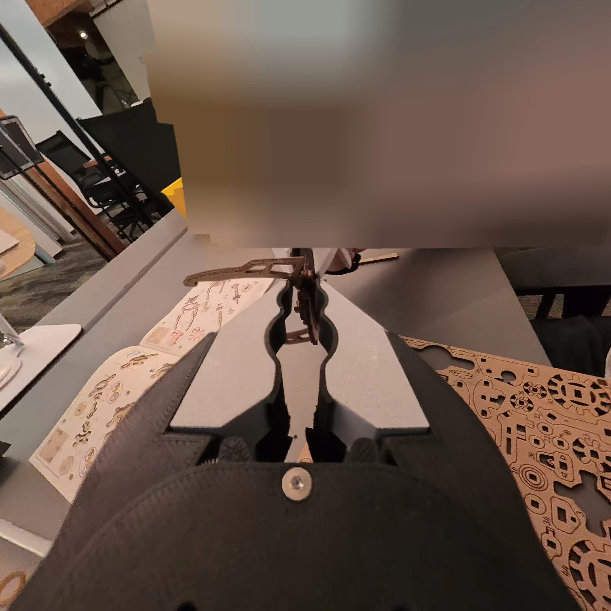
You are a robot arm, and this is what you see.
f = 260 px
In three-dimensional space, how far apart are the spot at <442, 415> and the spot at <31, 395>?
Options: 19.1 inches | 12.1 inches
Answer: 19.1 inches
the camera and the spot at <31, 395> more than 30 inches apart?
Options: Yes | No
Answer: No
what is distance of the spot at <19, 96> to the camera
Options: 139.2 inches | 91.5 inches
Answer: 139.2 inches
